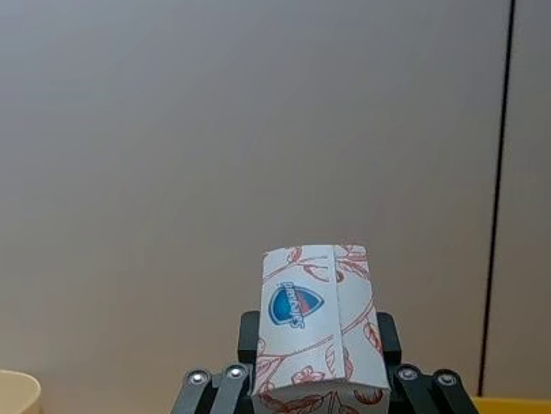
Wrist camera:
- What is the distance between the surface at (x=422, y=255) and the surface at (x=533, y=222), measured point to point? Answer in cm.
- around 8.8 centimetres
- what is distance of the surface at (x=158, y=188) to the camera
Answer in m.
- around 0.460 metres
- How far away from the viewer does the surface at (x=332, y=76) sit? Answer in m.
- around 0.420 metres
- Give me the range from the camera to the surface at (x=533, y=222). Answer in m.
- around 0.406 metres
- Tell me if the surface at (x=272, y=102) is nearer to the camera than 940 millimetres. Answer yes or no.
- yes
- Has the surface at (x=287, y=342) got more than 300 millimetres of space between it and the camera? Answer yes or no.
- no
